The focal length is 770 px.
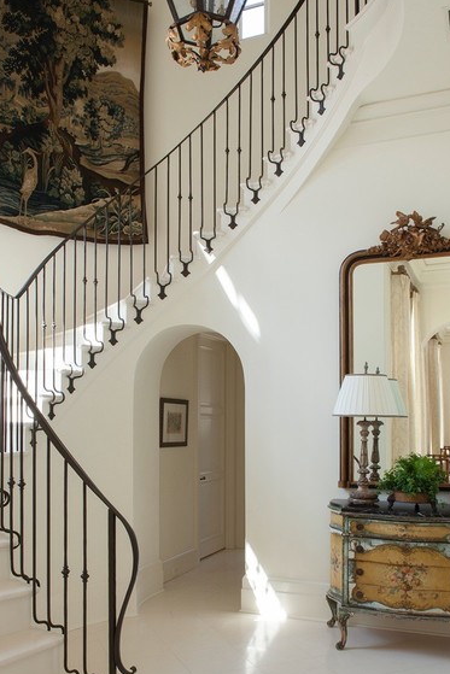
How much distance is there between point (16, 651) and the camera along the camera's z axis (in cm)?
369

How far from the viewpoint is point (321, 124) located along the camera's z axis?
6017mm

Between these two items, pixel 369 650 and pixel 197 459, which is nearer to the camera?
pixel 369 650

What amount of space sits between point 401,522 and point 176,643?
173 cm

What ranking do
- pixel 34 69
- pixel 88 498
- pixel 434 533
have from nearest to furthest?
1. pixel 434 533
2. pixel 88 498
3. pixel 34 69

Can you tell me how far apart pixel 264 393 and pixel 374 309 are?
111cm

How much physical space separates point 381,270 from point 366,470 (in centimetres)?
151

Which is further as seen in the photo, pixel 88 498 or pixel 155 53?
pixel 155 53

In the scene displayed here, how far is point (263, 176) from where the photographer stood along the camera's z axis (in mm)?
6989

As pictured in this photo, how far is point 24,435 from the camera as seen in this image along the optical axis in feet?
17.7

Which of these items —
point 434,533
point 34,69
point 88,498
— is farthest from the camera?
point 34,69

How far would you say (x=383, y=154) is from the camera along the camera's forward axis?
19.5ft

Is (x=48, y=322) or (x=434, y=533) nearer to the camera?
(x=434, y=533)

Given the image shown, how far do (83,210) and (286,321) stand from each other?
2.89 metres

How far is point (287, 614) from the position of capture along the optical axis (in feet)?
19.7

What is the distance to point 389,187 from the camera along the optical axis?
5943 millimetres

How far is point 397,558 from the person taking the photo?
16.9 feet

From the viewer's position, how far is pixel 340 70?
19.0 ft

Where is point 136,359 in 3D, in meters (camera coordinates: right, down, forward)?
(-0.72, 0.19, 6.40)

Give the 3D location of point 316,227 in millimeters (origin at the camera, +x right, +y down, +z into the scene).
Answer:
(734, -879, 6158)

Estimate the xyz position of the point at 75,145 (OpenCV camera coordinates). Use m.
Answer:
(-1.56, -2.00, 7.99)

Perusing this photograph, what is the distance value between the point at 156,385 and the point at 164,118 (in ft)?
10.8

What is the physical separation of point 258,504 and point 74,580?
1509 millimetres
